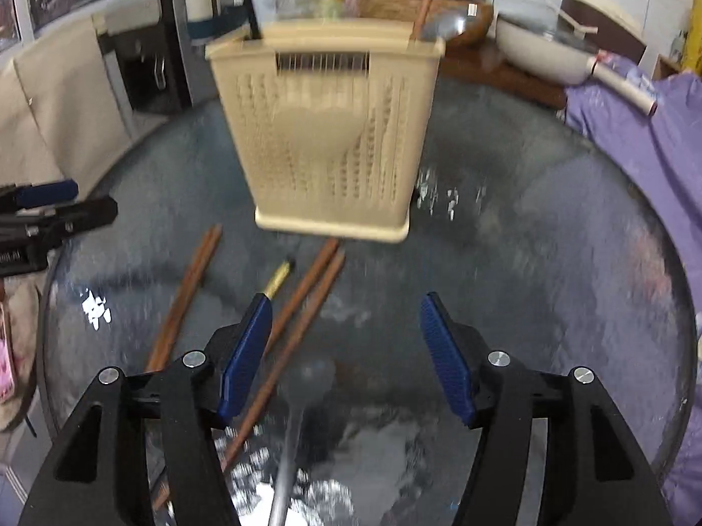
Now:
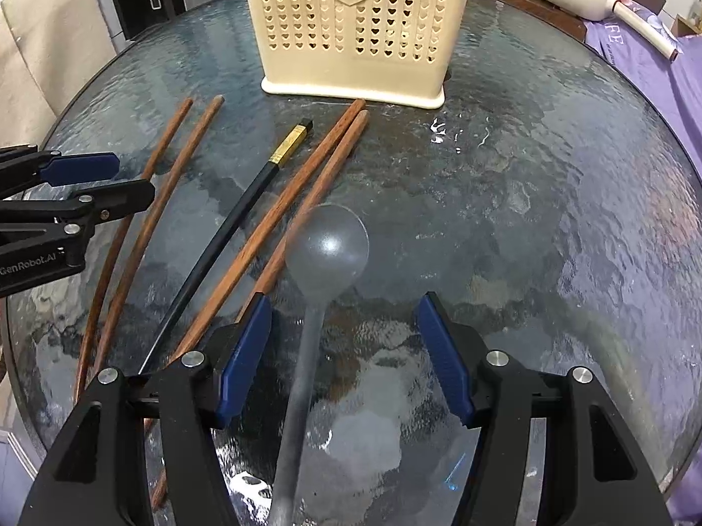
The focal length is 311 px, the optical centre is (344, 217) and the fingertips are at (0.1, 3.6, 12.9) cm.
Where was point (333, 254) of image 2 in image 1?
[317, 373]
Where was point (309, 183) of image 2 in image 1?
[296, 314]
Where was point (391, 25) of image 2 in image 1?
[357, 175]
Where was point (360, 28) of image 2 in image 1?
[331, 177]
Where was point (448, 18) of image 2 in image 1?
[406, 166]
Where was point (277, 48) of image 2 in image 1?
[263, 189]
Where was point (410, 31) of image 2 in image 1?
[373, 178]
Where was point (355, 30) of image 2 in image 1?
[327, 179]
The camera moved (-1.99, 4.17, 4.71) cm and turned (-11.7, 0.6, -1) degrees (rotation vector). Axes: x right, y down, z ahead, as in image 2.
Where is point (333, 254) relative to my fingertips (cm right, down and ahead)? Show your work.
Match in image 1: (317, 373)
Lens distortion: too large to triangulate
Estimated depth ≈ 14.1 cm
Right of the camera = (x - centre x) · depth / focal length = (333 - 344) · 14.1 / 311 = -0.5 cm
Down from the camera = (y - centre y) · depth / focal length = (254 - 217) · 14.1 / 311 = 1.7 cm
From the fingertips = (right, down, depth) - fingertips = (-0.5, 1.7, 14.1) - (0.1, 3.6, 12.9) = (-0.6, -1.9, 1.2) cm
If I closed now, would that point be between the fingertips? no
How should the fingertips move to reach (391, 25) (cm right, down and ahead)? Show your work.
Match in image 1: (357, 175)
Lens distortion: too large to triangulate
Estimated depth ≈ 15.7 cm
Right of the camera ≈ 2.8 cm
Down from the camera ≈ -11.3 cm
From the fingertips = (right, down, depth) - fingertips = (2.8, -11.3, 15.7) - (0.1, 3.6, 12.9) = (2.7, -14.9, 2.8) cm
If I closed now, would that point be between the fingertips? no
